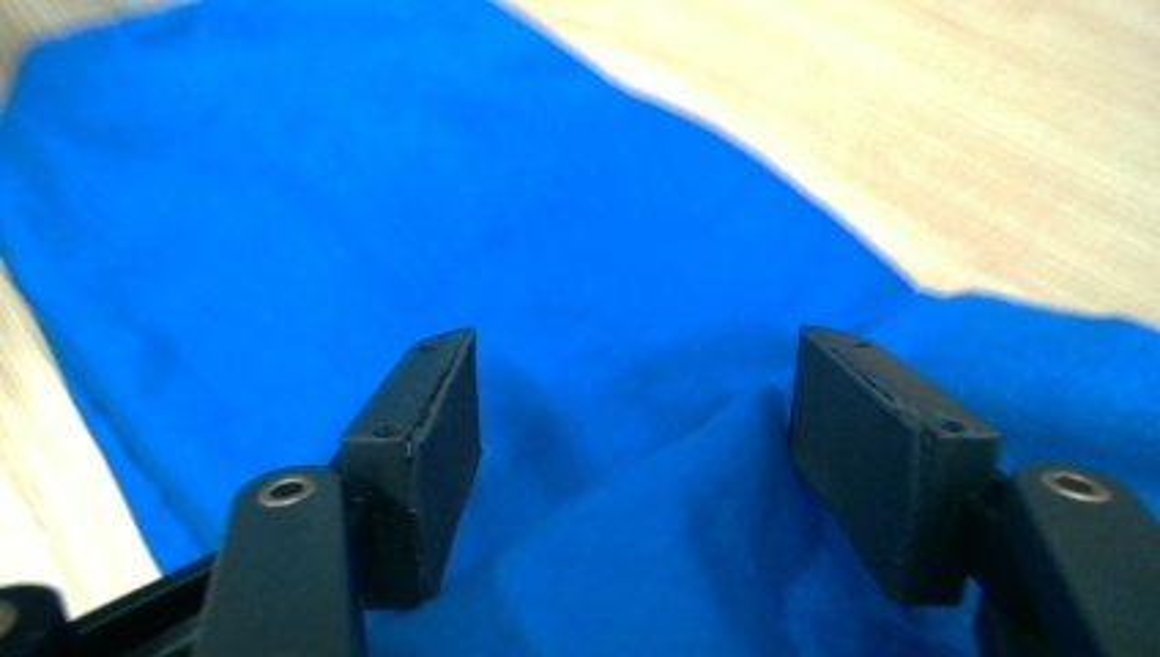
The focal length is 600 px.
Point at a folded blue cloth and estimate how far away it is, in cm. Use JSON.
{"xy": [411, 234], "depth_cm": 12.5}
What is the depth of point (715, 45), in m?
0.17
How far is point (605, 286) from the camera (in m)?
0.12
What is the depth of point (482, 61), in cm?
16.0
